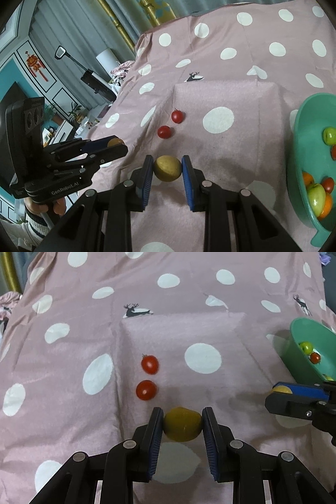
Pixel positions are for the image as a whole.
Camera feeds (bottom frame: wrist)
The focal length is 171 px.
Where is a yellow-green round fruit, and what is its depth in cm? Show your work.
Position in the image: (182, 424)
Edges: (182, 442), (183, 407)
Size in pixels = √((183 − 182)² + (442 − 407)²) = 35 px
True size ≈ 2.4 cm
Distance = focal length × true size / size in pixels = 171 × 2.4 / 35 = 11.7 cm
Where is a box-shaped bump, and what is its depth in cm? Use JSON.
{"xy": [182, 327], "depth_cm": 33.5}
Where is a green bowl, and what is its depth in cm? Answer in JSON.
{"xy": [298, 333], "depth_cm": 32.5}
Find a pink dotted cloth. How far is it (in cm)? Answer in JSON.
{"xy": [211, 317], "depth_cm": 34.9}
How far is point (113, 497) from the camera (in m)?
0.045
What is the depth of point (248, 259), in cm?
52.2
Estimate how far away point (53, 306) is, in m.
0.371
